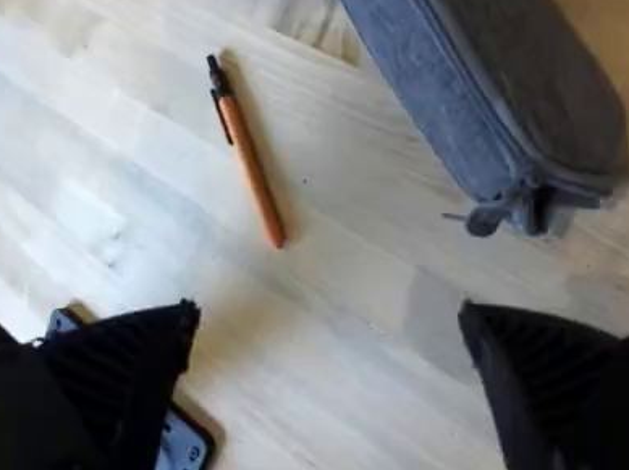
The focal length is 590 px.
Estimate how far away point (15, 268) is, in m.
0.56
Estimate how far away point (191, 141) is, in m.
0.44
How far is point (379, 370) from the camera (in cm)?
37.8
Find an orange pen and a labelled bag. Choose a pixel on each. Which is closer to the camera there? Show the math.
Orange pen: at (230, 117), depth ≈ 40.9 cm
Labelled bag: at (493, 71), depth ≈ 24.2 cm
Depths: 24.2 < 40.9
Answer: labelled bag
